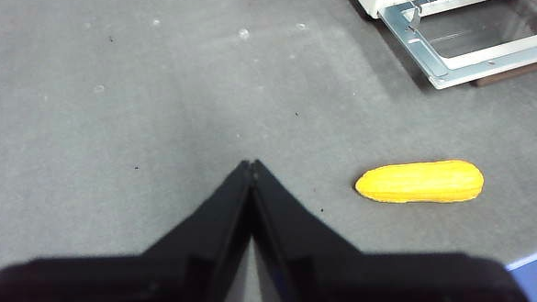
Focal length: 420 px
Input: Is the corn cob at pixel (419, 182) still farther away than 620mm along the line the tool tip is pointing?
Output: no
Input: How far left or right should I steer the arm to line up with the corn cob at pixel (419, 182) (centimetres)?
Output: right: 18.2cm
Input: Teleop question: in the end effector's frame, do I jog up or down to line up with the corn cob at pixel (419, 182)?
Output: down
